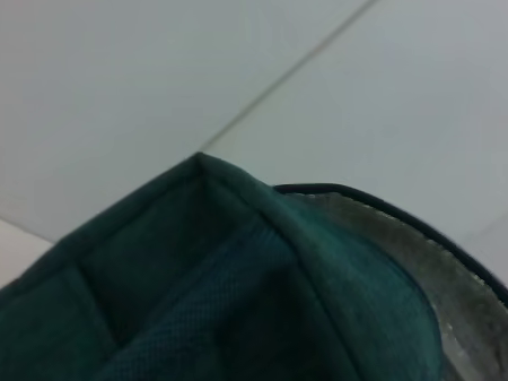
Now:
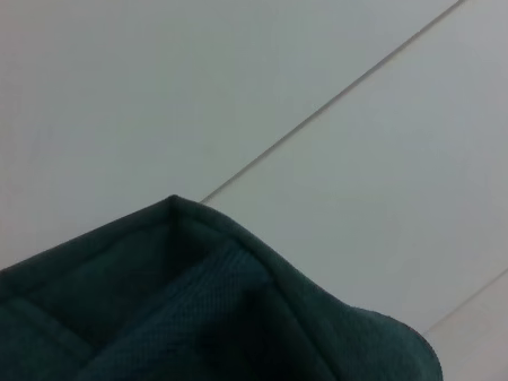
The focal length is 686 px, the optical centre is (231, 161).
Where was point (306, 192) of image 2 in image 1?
[389, 63]
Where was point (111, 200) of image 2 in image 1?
[191, 78]
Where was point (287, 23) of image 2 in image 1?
out of view
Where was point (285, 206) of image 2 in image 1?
[366, 79]
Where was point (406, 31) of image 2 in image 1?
out of view
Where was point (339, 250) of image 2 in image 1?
[422, 124]
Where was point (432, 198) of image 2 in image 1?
out of view
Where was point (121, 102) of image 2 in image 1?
out of view
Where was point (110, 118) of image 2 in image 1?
out of view
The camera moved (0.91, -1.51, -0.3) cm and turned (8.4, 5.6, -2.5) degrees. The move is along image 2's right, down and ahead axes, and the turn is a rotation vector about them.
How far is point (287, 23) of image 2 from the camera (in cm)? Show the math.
Match in image 1: out of view, so can't triangulate
Depth ≈ 39.7 cm
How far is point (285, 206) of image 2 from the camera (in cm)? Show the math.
Match in image 1: (366, 79)
Lens distortion: small
Without the rotation = (366, 79) rotated by (-8.4, -5.6, 2.5) degrees = (298, 185)
Disparity in y = 185 − 206 = -21 px
Pixels from centre = 185 − 161 = 24 px
Depth = (focal length × move down − pixels from centre × move ahead) ÷ disparity = (686 × (-1.51) − 24 × (-0.3)) ÷ (-21) = (-1035.86 − (-7.2)) ÷ (-21) = -1028.66 ÷ (-21) = 49.0 cm
